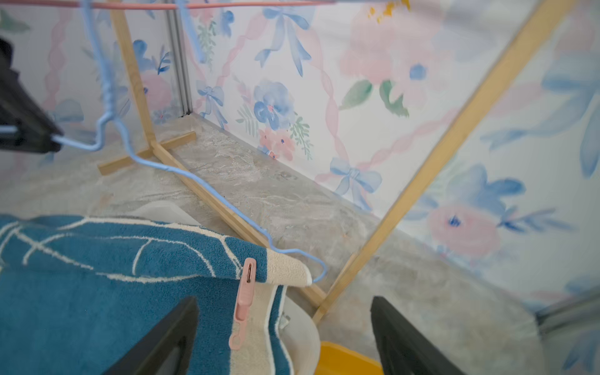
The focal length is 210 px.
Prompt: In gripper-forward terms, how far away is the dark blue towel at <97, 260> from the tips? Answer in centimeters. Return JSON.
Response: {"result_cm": 8.3}

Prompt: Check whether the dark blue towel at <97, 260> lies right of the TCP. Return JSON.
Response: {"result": false}

